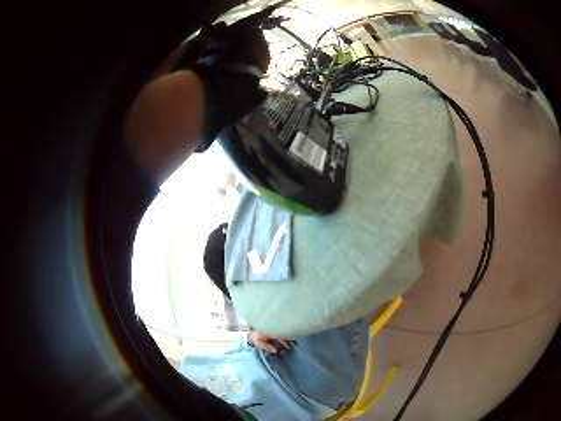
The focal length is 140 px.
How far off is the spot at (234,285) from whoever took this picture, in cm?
27.7
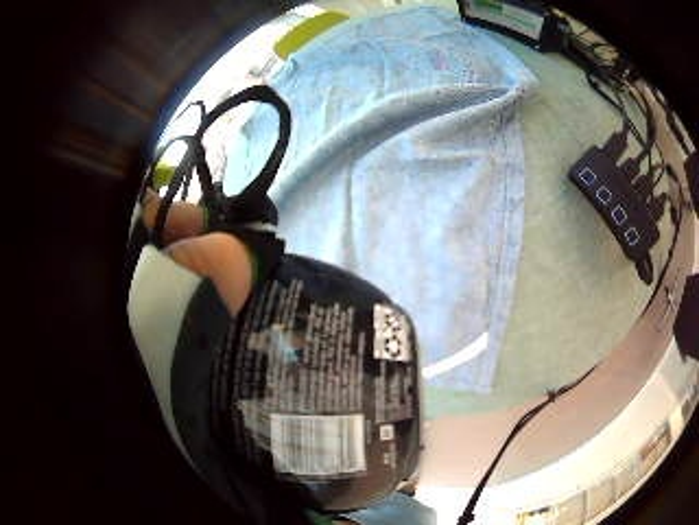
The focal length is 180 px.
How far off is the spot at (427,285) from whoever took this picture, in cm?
14.4
